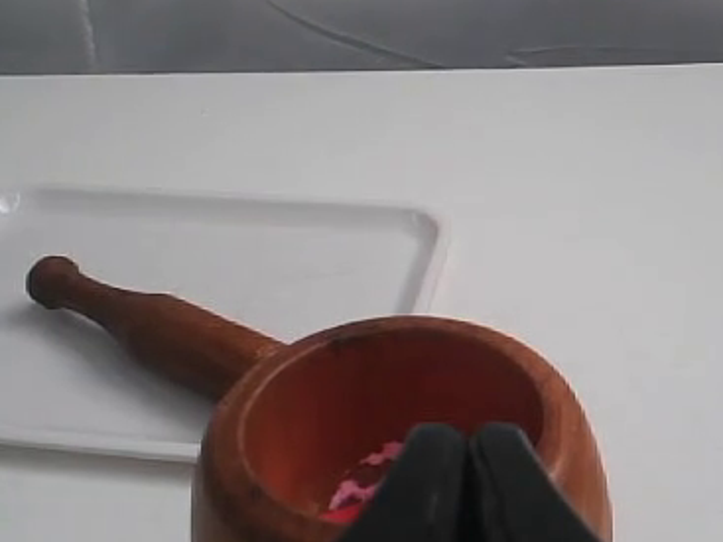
Work out whether pixel (391, 432) or pixel (81, 406) is the more distant one. Tell me briefly.

Seen from the camera, of pixel (391, 432) and pixel (81, 406) the further one is pixel (81, 406).

Work out whether pixel (542, 442) or pixel (18, 272) is the more distant one. Tell me briefly.

Seen from the camera, of pixel (542, 442) and pixel (18, 272) the further one is pixel (18, 272).

Work out whether pixel (38, 493) or pixel (345, 170) is the more distant one. Tell me briefly.

Seen from the camera, of pixel (38, 493) and pixel (345, 170) the further one is pixel (345, 170).

Distance between pixel (542, 442) and pixel (345, 170) please
A rough figure will do. Tell me briefly.

The actual distance between pixel (542, 442) and pixel (345, 170) is close to 15 in.

please estimate depth for pixel (231, 164)
A rough figure will do. Tell me briefly.

The z-distance from the camera to pixel (231, 164) is 23 in.

Work out how far pixel (391, 432) is from pixel (81, 406). A rough figure will do. Tell me briefly.

distance from pixel (391, 432) to pixel (81, 406) is roughly 7 in

